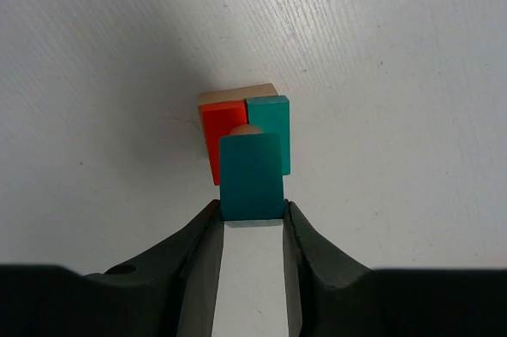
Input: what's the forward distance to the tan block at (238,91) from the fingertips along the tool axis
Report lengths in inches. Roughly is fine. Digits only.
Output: 4
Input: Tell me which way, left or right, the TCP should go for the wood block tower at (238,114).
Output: left
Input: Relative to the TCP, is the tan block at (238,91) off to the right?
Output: no
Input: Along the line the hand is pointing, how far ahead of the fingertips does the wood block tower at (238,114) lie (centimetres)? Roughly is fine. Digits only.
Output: 7
